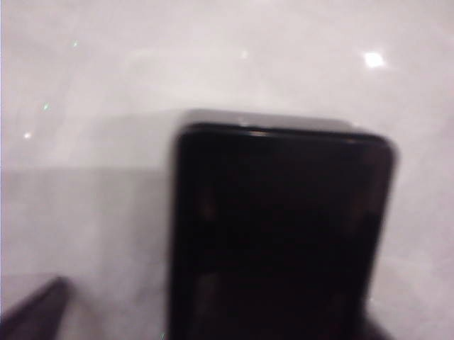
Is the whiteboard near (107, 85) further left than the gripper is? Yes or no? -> Yes
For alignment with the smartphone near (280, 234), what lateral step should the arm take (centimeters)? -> 2.3 centimeters right
